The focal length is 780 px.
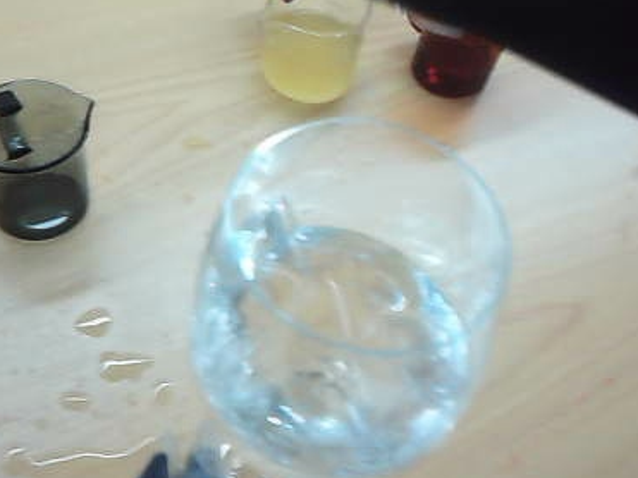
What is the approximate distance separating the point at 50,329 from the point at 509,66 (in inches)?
13.13

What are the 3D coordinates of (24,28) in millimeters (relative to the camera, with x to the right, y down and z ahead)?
(-185, -133, 472)

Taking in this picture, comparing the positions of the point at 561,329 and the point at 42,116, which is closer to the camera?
the point at 42,116

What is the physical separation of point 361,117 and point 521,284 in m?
0.134

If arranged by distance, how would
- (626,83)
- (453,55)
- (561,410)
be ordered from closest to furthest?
(626,83)
(561,410)
(453,55)

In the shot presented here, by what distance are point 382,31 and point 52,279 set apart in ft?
0.902

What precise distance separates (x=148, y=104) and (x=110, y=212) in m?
0.082

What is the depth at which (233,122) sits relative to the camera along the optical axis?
0.454 m

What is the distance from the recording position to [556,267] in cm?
43.0

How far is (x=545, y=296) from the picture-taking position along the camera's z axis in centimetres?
41.9

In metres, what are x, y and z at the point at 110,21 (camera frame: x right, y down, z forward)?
(-0.134, -0.141, 0.488)

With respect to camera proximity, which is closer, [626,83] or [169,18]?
[626,83]

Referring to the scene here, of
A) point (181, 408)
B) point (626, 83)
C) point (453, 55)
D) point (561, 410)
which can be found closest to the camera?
point (626, 83)

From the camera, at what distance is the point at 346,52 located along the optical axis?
45.2 centimetres

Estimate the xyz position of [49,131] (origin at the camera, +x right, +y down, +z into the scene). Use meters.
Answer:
(-0.136, -0.054, 0.381)

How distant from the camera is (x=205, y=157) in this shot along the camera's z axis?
43.6 centimetres

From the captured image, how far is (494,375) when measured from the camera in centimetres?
38.8

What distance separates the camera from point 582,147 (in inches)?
19.08

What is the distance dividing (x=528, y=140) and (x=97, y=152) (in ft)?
0.841

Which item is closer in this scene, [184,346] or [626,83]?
[626,83]

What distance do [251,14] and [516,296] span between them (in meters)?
0.249

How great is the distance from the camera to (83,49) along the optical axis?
1.541 feet

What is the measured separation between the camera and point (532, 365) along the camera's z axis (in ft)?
1.296
